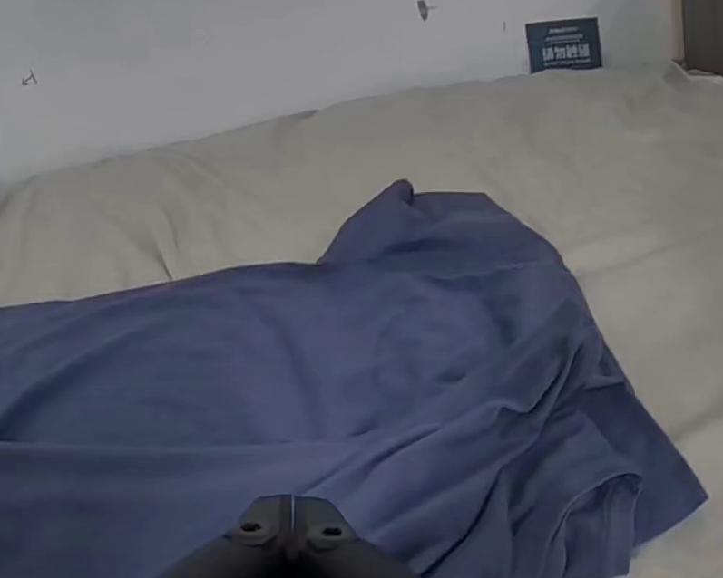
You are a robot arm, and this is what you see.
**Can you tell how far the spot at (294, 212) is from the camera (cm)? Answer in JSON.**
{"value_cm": 59.8}

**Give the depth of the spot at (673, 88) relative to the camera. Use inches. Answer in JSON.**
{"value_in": 29.4}

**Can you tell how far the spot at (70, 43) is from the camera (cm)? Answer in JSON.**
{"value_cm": 101.1}

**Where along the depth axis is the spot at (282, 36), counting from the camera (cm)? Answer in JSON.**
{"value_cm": 103.3}

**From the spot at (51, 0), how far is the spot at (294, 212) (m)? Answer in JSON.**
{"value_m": 0.947}

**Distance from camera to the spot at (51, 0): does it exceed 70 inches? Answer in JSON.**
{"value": false}

